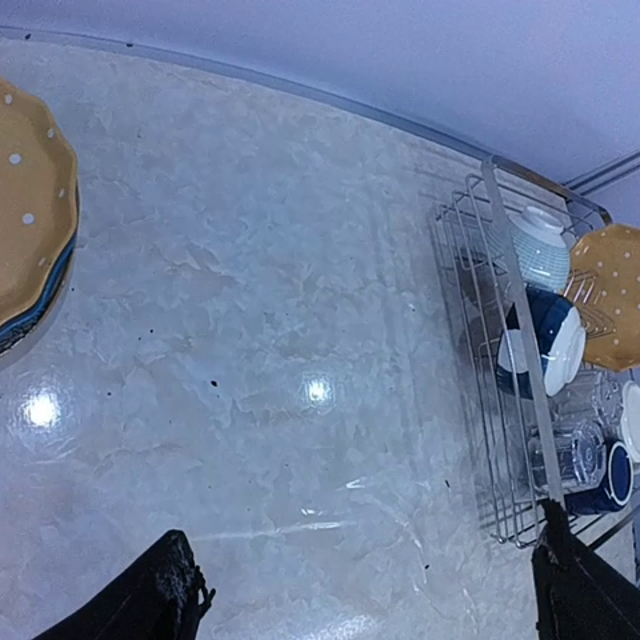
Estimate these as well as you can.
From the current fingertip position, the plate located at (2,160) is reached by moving 0.226 metres left, 0.078 metres up and 0.187 metres forward.
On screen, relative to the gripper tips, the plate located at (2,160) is higher.
